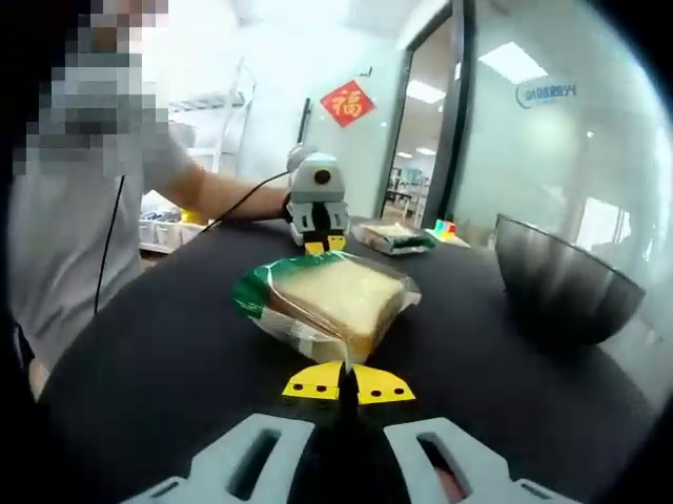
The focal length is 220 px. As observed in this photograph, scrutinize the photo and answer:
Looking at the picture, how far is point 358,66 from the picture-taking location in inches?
51.75

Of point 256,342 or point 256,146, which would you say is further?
point 256,146

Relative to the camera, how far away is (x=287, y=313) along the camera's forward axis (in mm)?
129

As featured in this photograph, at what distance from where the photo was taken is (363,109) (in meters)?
1.457

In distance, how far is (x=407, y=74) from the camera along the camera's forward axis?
131.6 cm

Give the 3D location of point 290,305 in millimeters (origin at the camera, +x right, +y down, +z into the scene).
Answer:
(-33, 29, 129)

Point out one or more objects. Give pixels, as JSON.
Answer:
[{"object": "steel bowl", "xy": [563, 278]}]

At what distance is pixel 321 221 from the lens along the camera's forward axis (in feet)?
0.973

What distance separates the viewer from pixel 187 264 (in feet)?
0.718

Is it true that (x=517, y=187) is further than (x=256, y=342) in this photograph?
Yes

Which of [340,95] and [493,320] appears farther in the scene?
[340,95]

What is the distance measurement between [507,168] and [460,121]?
0.331 meters

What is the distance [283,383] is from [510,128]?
0.783 metres

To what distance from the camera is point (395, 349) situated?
0.530ft

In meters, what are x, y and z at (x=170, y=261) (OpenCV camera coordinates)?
(-0.217, 0.005, 0.214)

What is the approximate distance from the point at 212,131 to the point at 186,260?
1.949 meters

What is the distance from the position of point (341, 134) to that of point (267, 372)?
1755 mm

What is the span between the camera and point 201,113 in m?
1.414
